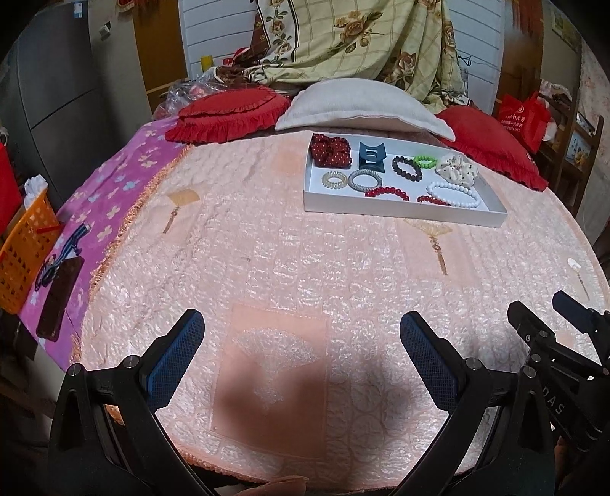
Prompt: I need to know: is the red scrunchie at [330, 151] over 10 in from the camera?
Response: Yep

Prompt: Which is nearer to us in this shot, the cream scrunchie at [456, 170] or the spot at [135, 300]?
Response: The spot at [135, 300]

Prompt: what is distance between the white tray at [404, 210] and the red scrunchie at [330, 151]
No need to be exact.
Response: 7 in

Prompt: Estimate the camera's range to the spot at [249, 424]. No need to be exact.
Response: 6 in

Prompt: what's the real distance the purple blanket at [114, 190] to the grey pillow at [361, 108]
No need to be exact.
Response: 24 in

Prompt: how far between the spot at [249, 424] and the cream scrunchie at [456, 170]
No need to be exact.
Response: 19 in

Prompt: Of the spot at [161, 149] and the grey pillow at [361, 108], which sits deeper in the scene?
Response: The spot at [161, 149]

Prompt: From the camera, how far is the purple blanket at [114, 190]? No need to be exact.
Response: 16 in

